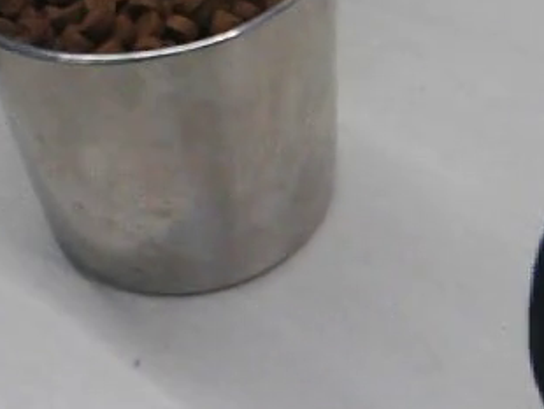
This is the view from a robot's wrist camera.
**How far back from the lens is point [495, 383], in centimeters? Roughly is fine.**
11cm

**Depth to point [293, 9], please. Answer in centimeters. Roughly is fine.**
15cm

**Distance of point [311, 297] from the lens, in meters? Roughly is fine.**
0.20m

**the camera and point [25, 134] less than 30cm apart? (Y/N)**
Y

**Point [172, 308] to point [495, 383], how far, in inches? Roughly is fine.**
4in

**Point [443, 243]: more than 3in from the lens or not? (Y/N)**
Y

